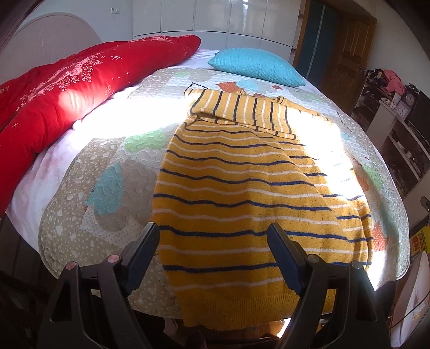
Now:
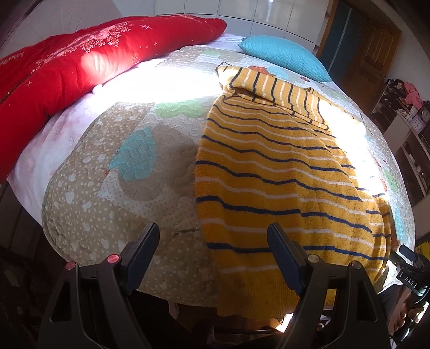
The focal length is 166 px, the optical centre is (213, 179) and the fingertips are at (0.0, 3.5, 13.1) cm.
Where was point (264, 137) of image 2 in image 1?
[222, 160]
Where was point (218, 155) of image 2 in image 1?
[172, 186]
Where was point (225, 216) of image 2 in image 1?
[175, 243]
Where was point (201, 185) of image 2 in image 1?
[156, 216]
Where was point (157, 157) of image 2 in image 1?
[124, 192]
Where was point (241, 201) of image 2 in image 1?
[193, 227]
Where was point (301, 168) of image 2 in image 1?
[258, 187]
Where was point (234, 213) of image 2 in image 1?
[186, 239]
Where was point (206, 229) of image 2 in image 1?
[160, 254]
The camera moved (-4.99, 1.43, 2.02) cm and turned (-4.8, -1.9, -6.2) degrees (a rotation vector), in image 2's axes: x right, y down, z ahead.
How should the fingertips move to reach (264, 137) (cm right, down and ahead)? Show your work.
In image 1: (222, 160)
Lens distortion: too large to triangulate
Depth ≈ 23.2 cm
Right of the camera ≈ 7.6 cm
Down from the camera ≈ -6.3 cm
Offset = (right, down, depth) - fingertips = (7.6, -6.3, 23.2) - (0.0, 3.5, 13.1) = (7.6, -9.8, 10.1) cm
Would closing now pinch that exact spot? no
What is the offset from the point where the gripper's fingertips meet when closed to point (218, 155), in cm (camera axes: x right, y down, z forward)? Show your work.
In image 1: (172, 186)
Lens distortion: small
Without the rotation = (172, 186) rotated by (4.8, 1.9, 6.2) degrees = (178, 168)
Disparity in x = 178 - 218 = -40 px
Pixels from centre = 178 - 213 = -35 px
Depth = (focal length * move right - pixels from centre * move ahead) / disparity = (166 * (-4.99) - (-35) * 2.02) / (-40) = (-828.34 - (-70.7)) / (-40) = -757.64 / (-40) = 18.9 cm
Right of the camera = (x - centre x) * depth / focal length = (218 - 213) * 18.9 / 166 = 0.6 cm
Down from the camera = (y - centre y) * depth / focal length = (155 - 179) * 18.9 / 166 = -2.7 cm
Offset = (right, down, depth) - fingertips = (0.6, -2.7, 18.9) - (0.0, 3.5, 13.1) = (0.6, -6.2, 5.8) cm
Would closing now pinch that exact spot? no
